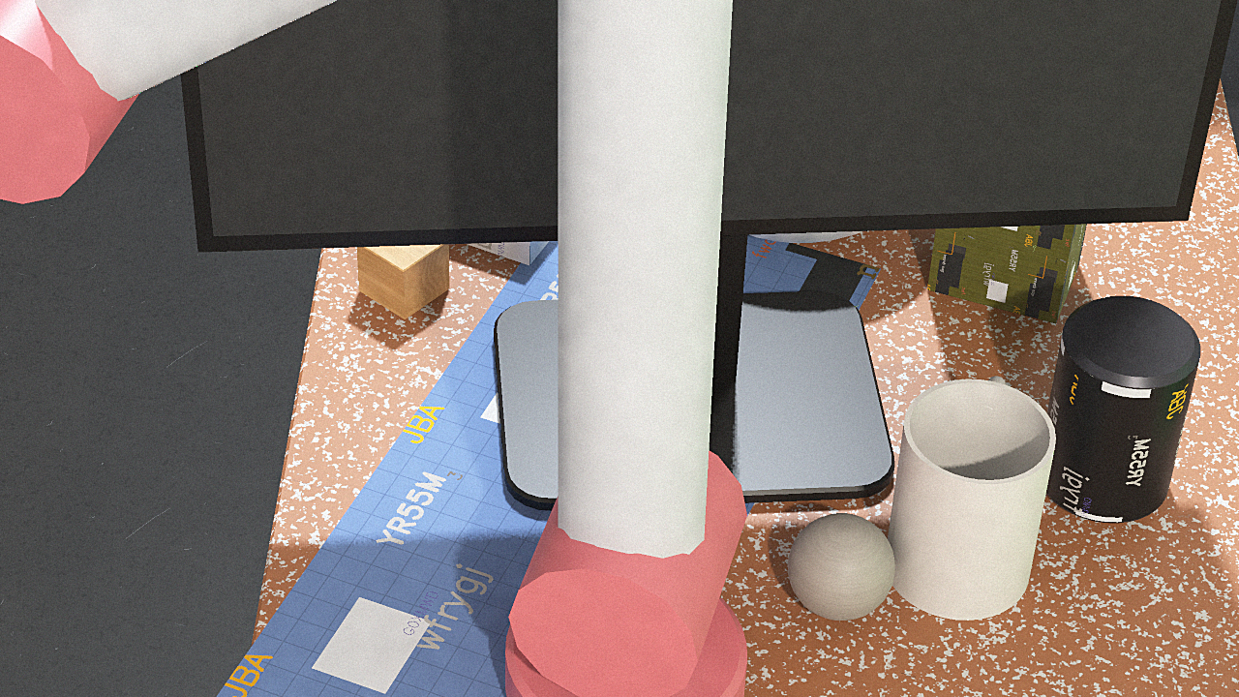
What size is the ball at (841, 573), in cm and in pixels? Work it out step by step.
Physical size ≈ 5.6 cm
Endpoints: (841, 513), (841, 620)
Size in the image = 620 − 513 = 107 px
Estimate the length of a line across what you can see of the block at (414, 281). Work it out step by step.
Physical size ≈ 5.4 cm
Endpoints: (358, 283), (448, 281)
Size in the image = √((448 − 358)² + (283 − 281)²) = 90 px
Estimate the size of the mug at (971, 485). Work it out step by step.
Physical size ≈ 12.8 cm
Endpoints: (953, 619), (986, 380)
Size in the image = √((986 − 953)² + (619 − 380)²) = 241 px
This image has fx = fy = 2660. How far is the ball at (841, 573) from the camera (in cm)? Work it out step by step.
Depth = focal length × physical size ÷ size in the image = 2660 × 5.6 ÷ 107 = 139.2 cm
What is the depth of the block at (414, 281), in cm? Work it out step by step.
Depth = focal length × physical size ÷ size in the image = 2660 × 5.4 ÷ 90 = 159.6 cm
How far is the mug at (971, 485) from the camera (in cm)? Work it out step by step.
Depth = focal length × physical size ÷ size in the image = 2660 × 12.8 ÷ 241 = 141.3 cm
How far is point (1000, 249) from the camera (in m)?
1.579
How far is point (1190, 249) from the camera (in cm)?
165.7
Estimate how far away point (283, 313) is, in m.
2.927
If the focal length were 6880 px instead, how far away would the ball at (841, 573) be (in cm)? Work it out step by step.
Depth = focal length × physical size ÷ size in the image = 6880 × 5.6 ÷ 107 = 360.1 cm
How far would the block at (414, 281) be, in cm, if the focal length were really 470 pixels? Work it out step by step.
Depth = focal length × physical size ÷ size in the image = 470 × 5.4 ÷ 90 = 28.2 cm
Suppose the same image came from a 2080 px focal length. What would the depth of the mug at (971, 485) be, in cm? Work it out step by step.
Depth = focal length × physical size ÷ size in the image = 2080 × 12.8 ÷ 241 = 110.5 cm
